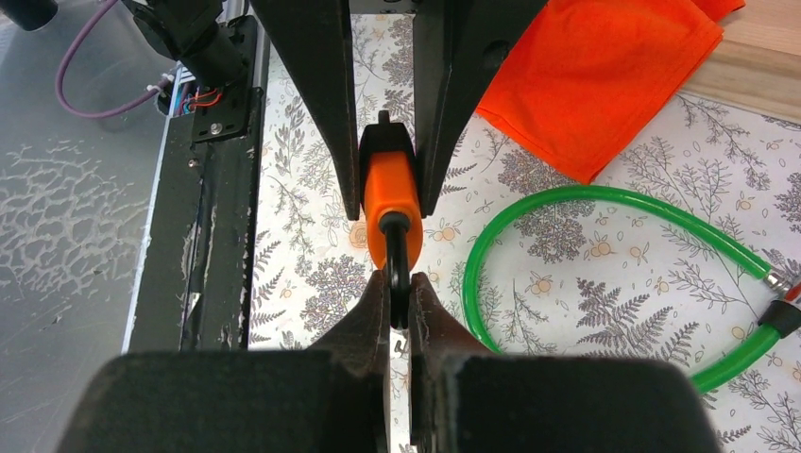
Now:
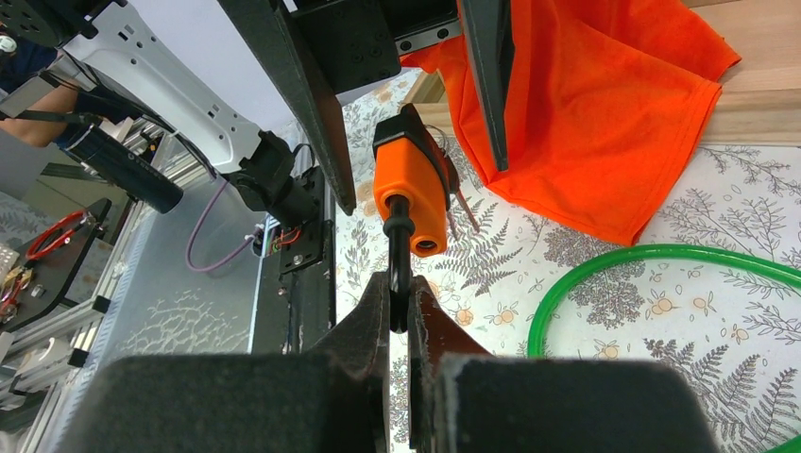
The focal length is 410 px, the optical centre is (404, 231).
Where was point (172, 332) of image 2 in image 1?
[43, 189]
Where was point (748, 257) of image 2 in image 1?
[689, 215]
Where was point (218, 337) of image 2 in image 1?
[108, 204]
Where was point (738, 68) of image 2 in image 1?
[736, 15]
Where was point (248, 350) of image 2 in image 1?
[147, 225]
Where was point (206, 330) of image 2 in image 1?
[91, 193]
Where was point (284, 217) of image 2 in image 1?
[202, 73]
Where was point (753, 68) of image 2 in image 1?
[749, 19]
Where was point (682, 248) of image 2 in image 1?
[633, 196]
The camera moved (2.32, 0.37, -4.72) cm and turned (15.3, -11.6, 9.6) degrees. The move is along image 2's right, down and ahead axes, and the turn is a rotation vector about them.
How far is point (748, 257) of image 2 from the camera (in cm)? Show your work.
In image 1: (689, 215)
Lens distortion: small
With the camera's turn undone = (689, 215) rotated by (-15.3, 11.6, -9.6) degrees = (840, 268)
Shift in x = 840 − 748 = 92 px
Pixels from centre = 840 − 404 = 436 px
Depth = (focal length × move right − pixels from centre × move ahead) ÷ shift = (410 × 2.32 − 436 × (-4.72)) ÷ 92 = (951.2 − (-2057.92)) ÷ 92 = 3009.12 ÷ 92 = 32.7 cm
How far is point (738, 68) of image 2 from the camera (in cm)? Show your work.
In image 1: (736, 15)
Lens distortion: small
With the camera's turn undone = (736, 15) rotated by (-15.3, 11.6, -9.6) degrees = (806, 53)
Shift in x = 806 − 738 = 68 px
Pixels from centre = 806 − 404 = 402 px
Depth = (focal length × move right − pixels from centre × move ahead) ÷ shift = (410 × 2.32 − 402 × (-4.72)) ÷ 68 = (951.2 − (-1897.44)) ÷ 68 = 2848.64 ÷ 68 = 41.9 cm
